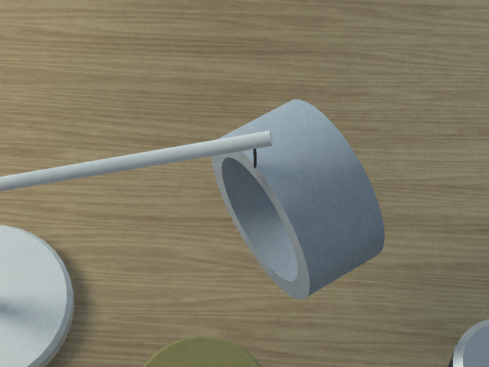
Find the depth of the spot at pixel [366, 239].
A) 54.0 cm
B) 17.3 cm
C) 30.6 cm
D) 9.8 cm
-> A
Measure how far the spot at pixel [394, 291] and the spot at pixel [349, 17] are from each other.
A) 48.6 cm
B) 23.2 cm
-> B
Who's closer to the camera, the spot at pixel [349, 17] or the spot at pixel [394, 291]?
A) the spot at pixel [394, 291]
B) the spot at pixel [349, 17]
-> A
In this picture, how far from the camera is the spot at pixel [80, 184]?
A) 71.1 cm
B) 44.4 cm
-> A
